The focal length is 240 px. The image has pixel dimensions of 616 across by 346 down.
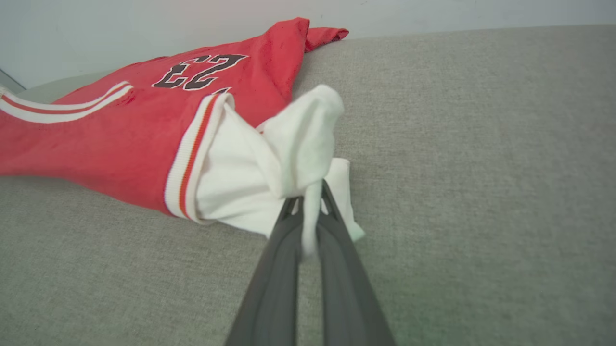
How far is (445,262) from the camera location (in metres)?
0.11

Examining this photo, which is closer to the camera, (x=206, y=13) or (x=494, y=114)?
(x=494, y=114)

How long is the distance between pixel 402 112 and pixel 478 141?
0.05 meters

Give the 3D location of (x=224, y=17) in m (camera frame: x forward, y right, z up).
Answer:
(0.414, -0.148, 0.276)

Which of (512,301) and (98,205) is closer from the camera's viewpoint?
(512,301)

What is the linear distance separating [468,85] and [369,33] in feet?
0.93

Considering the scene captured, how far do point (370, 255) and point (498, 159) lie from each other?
0.315 ft

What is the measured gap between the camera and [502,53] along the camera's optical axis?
0.20 metres

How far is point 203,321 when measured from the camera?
0.364 feet

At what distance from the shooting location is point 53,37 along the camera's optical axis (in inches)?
19.66

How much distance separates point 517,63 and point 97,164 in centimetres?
31.3

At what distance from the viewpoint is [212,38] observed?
451 mm

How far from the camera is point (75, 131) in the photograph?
0.494 feet

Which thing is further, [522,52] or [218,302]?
[522,52]

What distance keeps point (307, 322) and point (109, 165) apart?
0.14 m

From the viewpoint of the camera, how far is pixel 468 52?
203 mm

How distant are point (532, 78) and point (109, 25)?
68.3 centimetres

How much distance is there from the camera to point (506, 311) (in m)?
0.09

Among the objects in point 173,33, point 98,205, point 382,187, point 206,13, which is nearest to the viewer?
point 382,187

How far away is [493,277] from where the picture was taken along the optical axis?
0.10 metres

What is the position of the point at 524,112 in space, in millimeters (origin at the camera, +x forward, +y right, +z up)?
(151, 145, 39)

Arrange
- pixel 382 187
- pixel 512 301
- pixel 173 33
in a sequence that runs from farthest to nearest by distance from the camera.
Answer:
pixel 173 33 > pixel 382 187 > pixel 512 301

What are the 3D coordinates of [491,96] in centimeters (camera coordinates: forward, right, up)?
(16.4, 13.3, 5.4)
